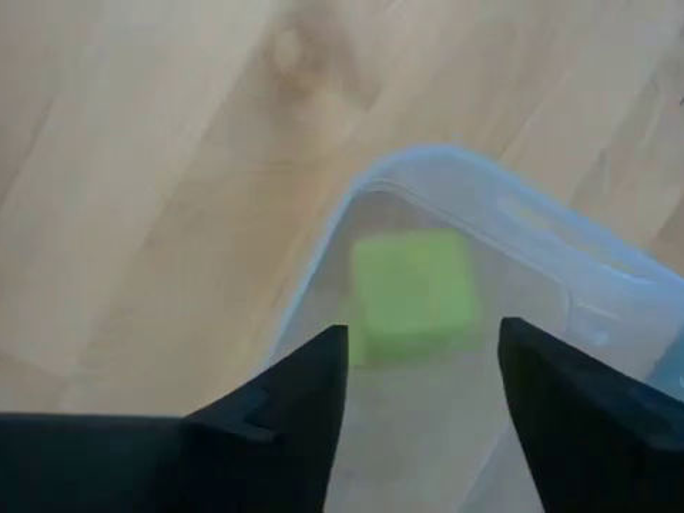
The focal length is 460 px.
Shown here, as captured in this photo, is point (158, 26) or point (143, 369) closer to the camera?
point (158, 26)

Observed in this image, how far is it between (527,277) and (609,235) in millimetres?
43

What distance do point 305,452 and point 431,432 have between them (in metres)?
0.162

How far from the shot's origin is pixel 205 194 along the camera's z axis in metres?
0.178

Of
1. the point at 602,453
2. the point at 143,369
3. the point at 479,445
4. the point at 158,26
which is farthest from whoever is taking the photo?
the point at 479,445

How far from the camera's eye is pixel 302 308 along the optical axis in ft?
0.633

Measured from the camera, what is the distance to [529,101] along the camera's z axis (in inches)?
7.30

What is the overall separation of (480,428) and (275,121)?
0.166 m

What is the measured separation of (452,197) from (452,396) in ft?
0.302

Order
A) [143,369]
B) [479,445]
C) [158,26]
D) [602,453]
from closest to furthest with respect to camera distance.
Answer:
[602,453], [158,26], [143,369], [479,445]

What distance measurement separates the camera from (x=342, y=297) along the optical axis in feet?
0.630

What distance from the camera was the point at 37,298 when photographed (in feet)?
0.590

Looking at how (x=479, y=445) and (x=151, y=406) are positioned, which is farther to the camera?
(x=479, y=445)

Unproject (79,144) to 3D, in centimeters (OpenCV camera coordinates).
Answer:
(-9.4, -4.0, 16.9)

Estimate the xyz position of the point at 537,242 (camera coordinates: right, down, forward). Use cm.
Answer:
(8.7, -0.6, 20.0)

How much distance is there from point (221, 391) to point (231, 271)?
0.053 meters

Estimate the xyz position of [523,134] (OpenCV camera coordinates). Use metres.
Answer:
(0.076, -0.051, 0.188)

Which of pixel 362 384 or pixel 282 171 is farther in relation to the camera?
pixel 362 384

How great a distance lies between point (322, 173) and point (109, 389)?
12.4 cm

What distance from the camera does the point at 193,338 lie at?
0.628ft

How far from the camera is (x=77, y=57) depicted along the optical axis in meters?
0.162

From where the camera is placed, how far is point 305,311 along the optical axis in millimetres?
193

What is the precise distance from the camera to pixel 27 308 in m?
0.180
